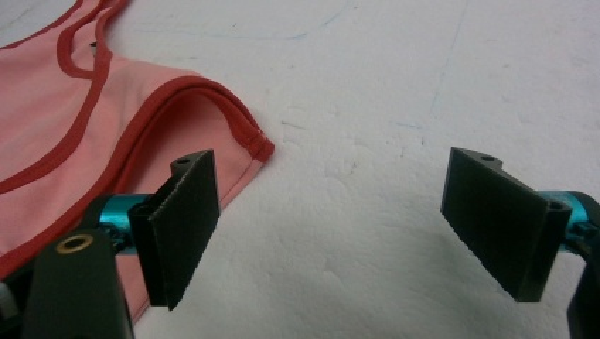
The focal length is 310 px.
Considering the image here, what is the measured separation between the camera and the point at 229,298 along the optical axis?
0.11 meters

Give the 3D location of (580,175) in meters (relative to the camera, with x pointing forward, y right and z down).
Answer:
(0.103, 0.095, 0.002)

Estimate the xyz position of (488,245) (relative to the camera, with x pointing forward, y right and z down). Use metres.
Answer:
(0.074, 0.046, 0.019)

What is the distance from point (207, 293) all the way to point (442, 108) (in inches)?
4.86

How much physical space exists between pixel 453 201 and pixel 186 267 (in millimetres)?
74

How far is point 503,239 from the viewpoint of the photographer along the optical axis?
0.230ft

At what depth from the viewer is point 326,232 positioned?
116 millimetres

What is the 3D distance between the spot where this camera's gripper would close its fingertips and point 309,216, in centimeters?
1.6

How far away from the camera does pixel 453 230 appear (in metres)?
0.10

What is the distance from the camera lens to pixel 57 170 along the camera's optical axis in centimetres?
16.8

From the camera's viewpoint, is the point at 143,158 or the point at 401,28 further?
the point at 401,28

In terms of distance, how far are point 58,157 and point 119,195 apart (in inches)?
5.00

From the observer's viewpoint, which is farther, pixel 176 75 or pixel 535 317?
pixel 176 75

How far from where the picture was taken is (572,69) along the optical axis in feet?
0.42

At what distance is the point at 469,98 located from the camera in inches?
5.29

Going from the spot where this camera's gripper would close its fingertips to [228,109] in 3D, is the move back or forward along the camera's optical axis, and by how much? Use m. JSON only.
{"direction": "forward", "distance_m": 0.033}

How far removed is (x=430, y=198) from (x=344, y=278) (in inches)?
1.70

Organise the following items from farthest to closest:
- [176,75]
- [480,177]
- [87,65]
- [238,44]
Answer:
[87,65]
[238,44]
[176,75]
[480,177]

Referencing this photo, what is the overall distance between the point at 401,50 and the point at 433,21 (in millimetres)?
28

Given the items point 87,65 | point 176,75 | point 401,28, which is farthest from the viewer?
point 87,65

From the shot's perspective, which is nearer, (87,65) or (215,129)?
(215,129)

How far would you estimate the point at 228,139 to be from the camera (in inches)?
5.93

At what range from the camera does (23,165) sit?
0.19 metres

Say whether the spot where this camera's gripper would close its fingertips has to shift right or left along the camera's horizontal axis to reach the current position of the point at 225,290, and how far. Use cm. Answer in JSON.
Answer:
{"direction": "left", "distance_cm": 3.6}

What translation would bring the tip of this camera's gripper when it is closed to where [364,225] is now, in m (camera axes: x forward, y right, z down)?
(0.001, 0.015, 0.014)

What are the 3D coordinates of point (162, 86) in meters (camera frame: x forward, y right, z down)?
(0.137, -0.061, -0.037)

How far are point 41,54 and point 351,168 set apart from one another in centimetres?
29.5
